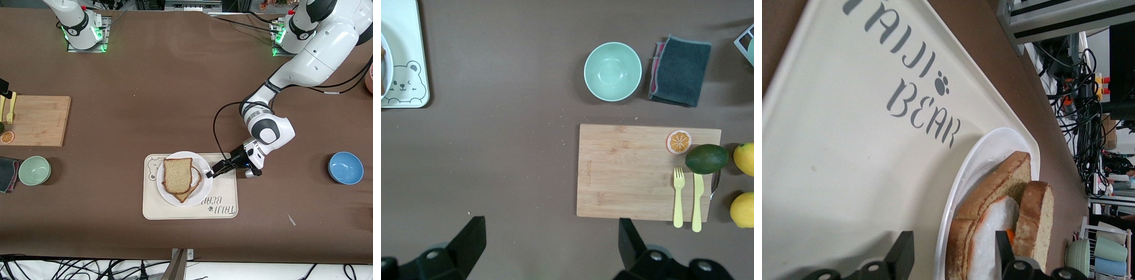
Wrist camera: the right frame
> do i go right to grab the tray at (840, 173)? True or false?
false
